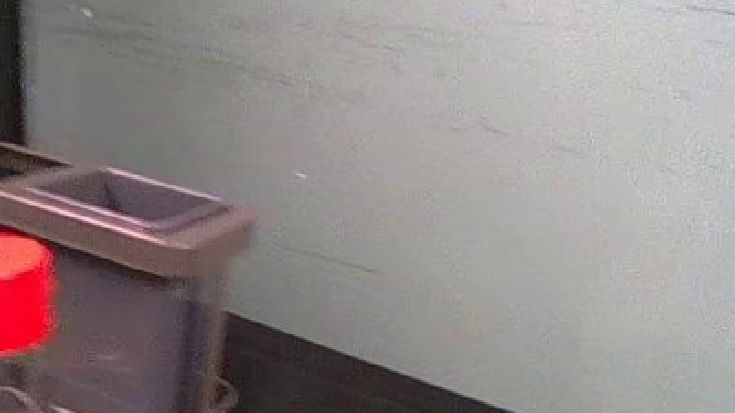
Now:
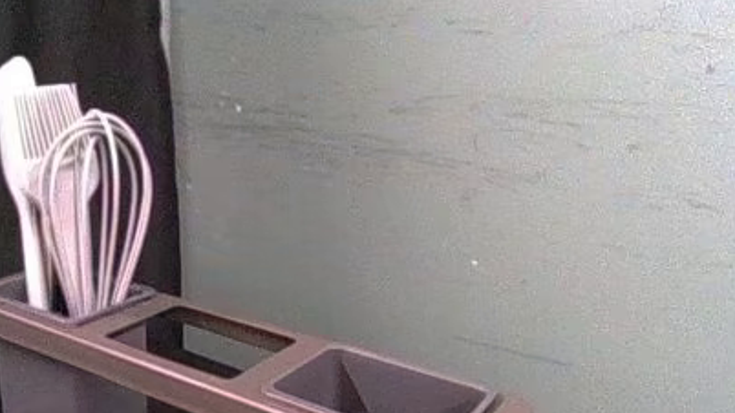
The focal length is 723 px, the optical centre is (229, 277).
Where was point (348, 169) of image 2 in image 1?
[191, 80]
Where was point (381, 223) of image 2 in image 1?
[219, 136]
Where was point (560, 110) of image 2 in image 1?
[380, 34]
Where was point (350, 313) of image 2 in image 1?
hidden
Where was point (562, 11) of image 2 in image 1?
out of view
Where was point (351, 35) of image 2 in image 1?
out of view
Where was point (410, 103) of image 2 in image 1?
[250, 19]
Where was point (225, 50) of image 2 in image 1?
out of view
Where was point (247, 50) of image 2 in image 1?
out of view
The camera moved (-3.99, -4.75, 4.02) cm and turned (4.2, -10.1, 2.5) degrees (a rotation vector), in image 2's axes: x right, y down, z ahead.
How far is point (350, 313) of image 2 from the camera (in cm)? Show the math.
In image 1: hidden, so can't triangulate
Estimated depth ≈ 89.2 cm
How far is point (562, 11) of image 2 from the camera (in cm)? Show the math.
In image 1: out of view, so can't triangulate
Estimated depth ≈ 66.0 cm
